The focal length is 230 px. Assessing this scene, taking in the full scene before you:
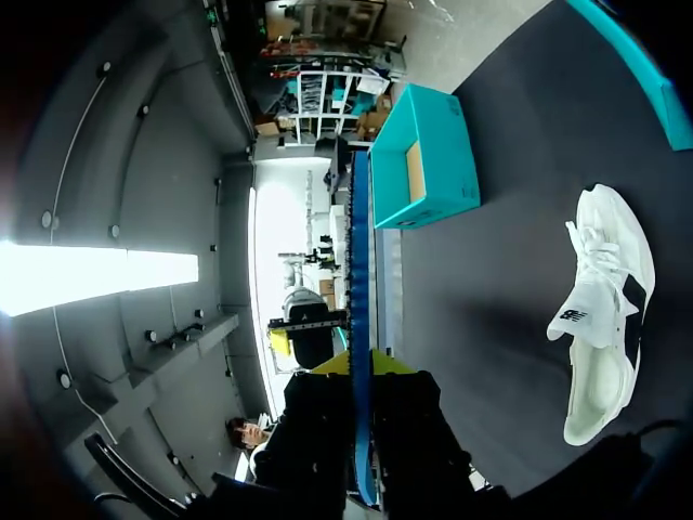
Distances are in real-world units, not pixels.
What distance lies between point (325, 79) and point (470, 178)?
3.15m

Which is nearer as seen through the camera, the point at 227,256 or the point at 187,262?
the point at 187,262

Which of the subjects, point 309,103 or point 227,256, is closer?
point 309,103

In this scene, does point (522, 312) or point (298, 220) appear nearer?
point (522, 312)

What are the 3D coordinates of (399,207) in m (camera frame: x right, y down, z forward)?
(0.123, -0.205, 0.766)

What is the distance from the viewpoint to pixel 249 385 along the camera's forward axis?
4360 millimetres

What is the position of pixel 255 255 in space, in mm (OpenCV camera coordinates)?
(-2260, -237, 4371)

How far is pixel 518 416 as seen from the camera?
29.0 centimetres

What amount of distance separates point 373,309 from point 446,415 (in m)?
0.90

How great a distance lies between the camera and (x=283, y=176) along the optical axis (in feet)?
14.35

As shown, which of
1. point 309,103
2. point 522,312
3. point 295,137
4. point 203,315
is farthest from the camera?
point 295,137

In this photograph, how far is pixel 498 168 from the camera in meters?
0.36

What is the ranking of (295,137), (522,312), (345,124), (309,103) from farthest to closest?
(295,137) > (345,124) > (309,103) > (522,312)

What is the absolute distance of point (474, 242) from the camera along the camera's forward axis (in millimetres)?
461

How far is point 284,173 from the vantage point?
14.353 ft

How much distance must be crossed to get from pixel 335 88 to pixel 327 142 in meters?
1.45

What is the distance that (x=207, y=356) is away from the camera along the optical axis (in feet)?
10.85

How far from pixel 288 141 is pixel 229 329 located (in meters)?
4.15

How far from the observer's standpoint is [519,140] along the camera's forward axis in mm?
288

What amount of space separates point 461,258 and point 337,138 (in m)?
3.46

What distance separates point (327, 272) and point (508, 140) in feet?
14.24

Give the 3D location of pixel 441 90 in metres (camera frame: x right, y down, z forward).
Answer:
(0.731, -1.656, 1.578)

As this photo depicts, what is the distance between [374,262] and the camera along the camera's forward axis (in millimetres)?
1357
